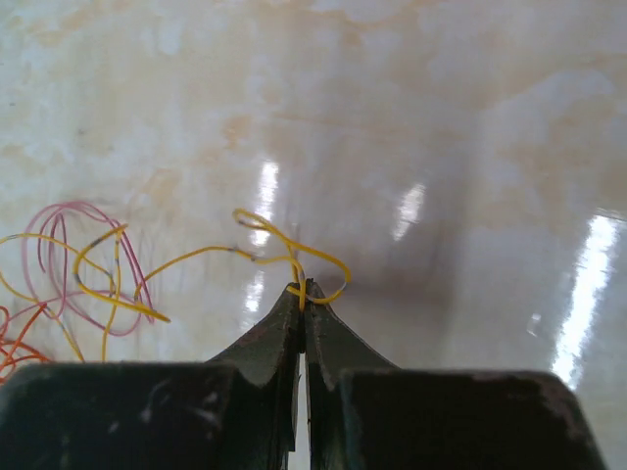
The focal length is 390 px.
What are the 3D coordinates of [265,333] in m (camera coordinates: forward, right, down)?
(0.093, -0.012, 0.023)

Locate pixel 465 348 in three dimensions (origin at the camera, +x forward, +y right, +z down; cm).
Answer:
(13.5, 5.4, 3.9)

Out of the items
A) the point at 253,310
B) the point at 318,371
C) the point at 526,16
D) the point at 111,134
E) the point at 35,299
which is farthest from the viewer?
the point at 35,299

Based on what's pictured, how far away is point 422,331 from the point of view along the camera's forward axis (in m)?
0.14

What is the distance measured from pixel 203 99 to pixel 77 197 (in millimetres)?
95

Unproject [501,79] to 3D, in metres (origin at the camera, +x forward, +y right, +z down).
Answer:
(0.123, 0.061, -0.051)

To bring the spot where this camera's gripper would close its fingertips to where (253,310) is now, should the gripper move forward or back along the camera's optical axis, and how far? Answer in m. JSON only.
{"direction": "forward", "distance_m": 0.019}

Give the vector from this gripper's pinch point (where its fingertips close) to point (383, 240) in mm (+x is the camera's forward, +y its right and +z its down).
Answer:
(-6, 30, -19)

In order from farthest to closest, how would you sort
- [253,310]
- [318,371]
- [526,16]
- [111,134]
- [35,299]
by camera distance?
1. [35,299]
2. [111,134]
3. [253,310]
4. [526,16]
5. [318,371]

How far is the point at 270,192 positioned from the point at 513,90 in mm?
95

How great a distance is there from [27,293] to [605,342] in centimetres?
28.7

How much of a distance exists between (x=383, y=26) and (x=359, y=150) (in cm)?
4.4

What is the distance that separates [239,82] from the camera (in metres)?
0.16

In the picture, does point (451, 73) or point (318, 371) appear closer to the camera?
point (318, 371)

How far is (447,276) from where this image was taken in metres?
0.14

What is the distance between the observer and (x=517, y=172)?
12.4 centimetres

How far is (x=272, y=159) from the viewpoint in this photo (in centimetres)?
15.8

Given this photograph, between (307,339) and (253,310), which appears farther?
(253,310)

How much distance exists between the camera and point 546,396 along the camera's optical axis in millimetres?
33

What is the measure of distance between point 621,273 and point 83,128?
0.24 m

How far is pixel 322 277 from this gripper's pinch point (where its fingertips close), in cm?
1.0

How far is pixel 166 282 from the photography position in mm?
186

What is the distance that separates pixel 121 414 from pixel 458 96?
0.435 ft

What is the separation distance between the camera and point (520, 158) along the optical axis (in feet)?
0.41

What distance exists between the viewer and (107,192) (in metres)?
0.20

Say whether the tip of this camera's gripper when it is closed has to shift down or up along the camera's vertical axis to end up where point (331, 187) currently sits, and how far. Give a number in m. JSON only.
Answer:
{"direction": "up", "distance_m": 0.040}

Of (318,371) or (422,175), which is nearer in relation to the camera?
(318,371)
